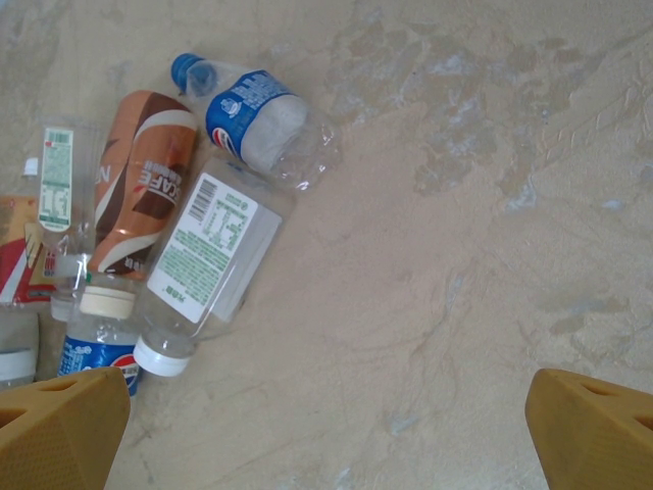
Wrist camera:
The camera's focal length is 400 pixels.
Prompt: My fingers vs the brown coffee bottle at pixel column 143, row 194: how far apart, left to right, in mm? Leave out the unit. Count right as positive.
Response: -127

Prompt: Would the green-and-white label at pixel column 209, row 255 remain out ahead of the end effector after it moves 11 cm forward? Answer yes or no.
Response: Yes.

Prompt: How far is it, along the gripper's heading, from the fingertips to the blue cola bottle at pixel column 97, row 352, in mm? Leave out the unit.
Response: 150

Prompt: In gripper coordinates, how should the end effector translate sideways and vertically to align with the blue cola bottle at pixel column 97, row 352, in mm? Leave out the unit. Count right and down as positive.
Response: (-166, 127)

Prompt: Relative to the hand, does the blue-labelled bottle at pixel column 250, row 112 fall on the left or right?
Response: left

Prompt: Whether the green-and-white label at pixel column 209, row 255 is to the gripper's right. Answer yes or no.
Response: No.

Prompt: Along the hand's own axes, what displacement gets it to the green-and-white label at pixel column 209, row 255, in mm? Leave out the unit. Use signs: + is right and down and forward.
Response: (-81, 58, 170)

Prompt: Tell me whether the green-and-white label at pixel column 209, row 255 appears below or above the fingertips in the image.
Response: Above.

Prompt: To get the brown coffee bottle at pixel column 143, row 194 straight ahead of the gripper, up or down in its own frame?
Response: down

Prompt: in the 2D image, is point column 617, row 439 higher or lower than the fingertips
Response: Lower.

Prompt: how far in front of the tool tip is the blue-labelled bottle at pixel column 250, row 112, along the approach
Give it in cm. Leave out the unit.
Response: 20.5

